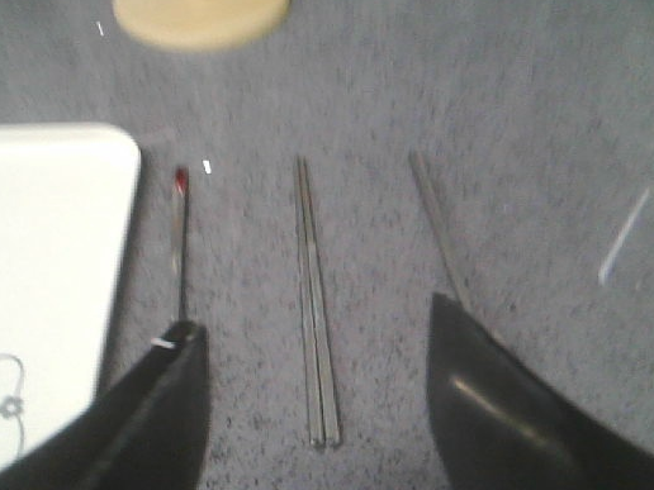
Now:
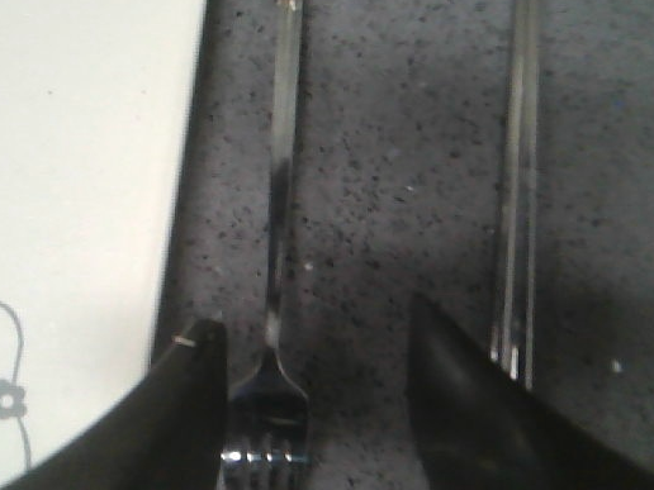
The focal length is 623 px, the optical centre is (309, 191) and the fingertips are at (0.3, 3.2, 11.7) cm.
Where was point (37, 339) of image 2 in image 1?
[31, 371]
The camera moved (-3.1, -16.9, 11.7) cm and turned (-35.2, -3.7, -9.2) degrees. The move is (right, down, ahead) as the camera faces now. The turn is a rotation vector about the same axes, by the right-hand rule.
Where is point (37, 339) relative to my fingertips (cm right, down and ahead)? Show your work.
Same point in image 1: (31, 371)
Lens distortion: small
Without the rotation = (31, 371) rotated by (35.2, 3.7, 9.2) degrees = (76, -68)
Shift in y = -68 - 339 = -407 px
Pixels from centre = -68 - 191 = -259 px
Depth = (focal length * move down - pixels from centre * move ahead) / shift = (623 * (-16.9) - (-259) * 11.7) / (-407) = (-10528.7 - (-3030.3)) / (-407) = -7498.4 / (-407) = 18.4 cm
Right of the camera = (x - centre x) * depth / focal length = (37 - 309) * 18.4 / 623 = -8.0 cm
Down from the camera = (y - centre y) * depth / focal length = (339 - 191) * 18.4 / 623 = 4.4 cm
Offset = (right, down, depth) - fingertips = (-8.0, 4.4, 18.4) - (0.3, 3.2, 11.7) = (-8.3, 1.2, 6.7) cm
Would closing now pinch that exact spot? no
